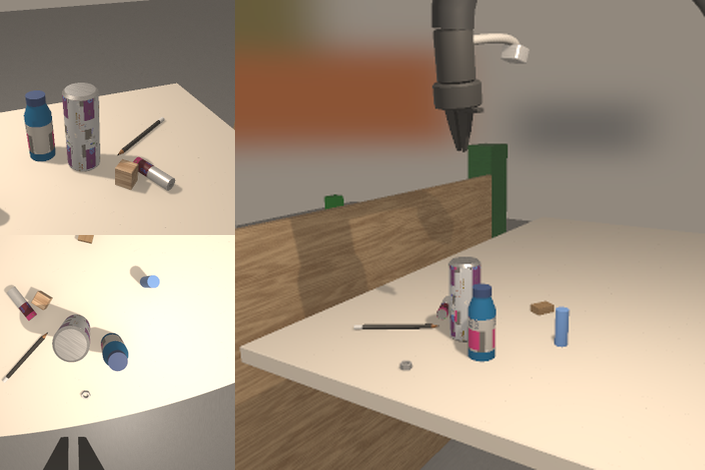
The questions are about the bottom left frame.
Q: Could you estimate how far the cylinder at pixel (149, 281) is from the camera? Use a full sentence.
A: The cylinder at pixel (149, 281) has a depth from the camera of 37.5 centimetres.
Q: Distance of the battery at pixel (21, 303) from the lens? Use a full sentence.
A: The distance from the camera to the battery at pixel (21, 303) is 39.8 centimetres.
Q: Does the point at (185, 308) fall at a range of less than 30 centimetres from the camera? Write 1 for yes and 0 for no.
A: 0
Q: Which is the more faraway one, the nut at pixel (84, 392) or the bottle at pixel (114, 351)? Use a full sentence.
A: Checking the nut at pixel (84, 392) against the bottle at pixel (114, 351), the farther from the camera turns out to be the nut.
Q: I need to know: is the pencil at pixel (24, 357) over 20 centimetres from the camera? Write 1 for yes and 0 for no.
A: 1
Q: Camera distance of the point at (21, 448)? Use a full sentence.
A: From the lens, the point at (21, 448) is about 144.3 centimetres away.
